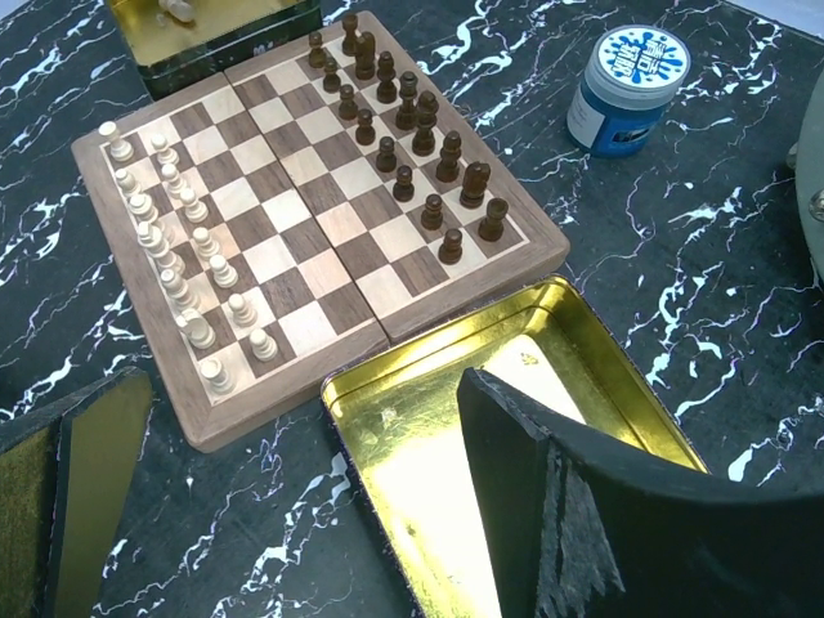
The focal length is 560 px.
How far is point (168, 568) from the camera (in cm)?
34.4
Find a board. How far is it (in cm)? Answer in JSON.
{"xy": [330, 250], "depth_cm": 39.5}
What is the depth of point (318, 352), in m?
0.36
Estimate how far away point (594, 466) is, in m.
0.08
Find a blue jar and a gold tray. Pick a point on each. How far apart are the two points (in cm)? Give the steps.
Blue jar: pixel (636, 70), depth ≈ 38.2 cm
Gold tray: pixel (534, 337), depth ≈ 37.6 cm
Offset across the image ≈ 19.9 cm
Depth offset = 38.2 − 37.6 = 0.6 cm
Straight-line distance = √(offset across the image² + depth offset²) = √(19.9² + 0.6²) = 19.9 cm
